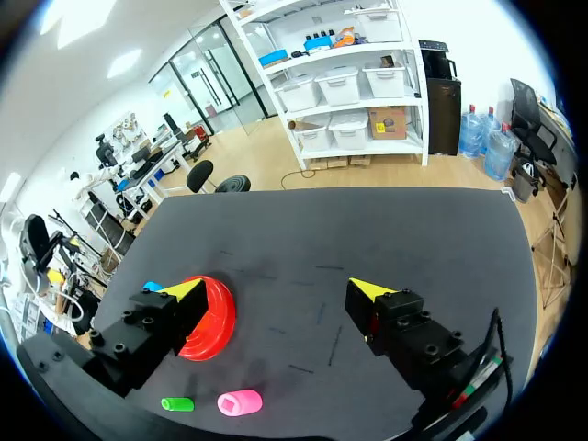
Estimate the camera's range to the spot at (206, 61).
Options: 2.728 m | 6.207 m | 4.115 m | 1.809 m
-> 2.728 m
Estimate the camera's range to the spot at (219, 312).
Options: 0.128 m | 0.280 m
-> 0.280 m
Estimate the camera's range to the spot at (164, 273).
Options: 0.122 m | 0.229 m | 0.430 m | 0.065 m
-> 0.430 m
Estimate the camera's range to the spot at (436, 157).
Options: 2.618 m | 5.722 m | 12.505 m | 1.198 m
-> 1.198 m
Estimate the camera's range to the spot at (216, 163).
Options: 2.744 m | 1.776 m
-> 2.744 m
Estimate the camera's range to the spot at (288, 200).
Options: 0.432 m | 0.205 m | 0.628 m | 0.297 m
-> 0.432 m
